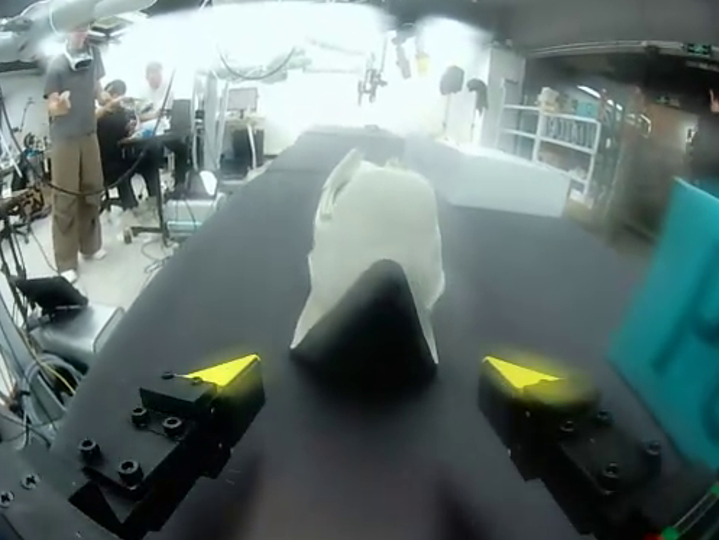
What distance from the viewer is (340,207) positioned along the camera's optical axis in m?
0.15

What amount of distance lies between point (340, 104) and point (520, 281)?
4363 mm

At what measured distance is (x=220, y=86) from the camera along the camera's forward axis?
165.5 centimetres

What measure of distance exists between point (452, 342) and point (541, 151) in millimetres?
4315

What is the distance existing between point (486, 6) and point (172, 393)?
557.8 cm

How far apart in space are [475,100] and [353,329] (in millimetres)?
5123

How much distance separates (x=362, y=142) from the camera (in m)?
1.35

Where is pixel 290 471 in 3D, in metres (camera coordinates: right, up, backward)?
(-0.034, -0.095, -0.119)

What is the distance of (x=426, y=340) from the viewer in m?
0.17

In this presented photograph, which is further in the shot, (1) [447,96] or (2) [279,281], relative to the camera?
(1) [447,96]

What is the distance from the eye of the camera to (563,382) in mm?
70

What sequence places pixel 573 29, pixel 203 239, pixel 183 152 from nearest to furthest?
pixel 203 239
pixel 183 152
pixel 573 29

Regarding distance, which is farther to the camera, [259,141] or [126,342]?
[259,141]

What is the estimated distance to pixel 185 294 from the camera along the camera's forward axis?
228 mm

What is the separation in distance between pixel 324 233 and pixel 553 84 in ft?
17.43

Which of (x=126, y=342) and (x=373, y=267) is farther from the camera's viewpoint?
(x=126, y=342)

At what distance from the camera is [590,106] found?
2304 mm

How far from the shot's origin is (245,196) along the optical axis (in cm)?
47.8

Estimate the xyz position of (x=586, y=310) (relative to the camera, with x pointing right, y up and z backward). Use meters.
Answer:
(0.235, -0.046, -0.253)

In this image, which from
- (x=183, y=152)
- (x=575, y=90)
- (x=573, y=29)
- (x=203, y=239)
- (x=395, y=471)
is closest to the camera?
(x=395, y=471)

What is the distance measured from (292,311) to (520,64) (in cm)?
559.4

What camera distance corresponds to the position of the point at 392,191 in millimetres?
136

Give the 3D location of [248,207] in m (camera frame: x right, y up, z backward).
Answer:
(-0.166, 0.090, -0.426)
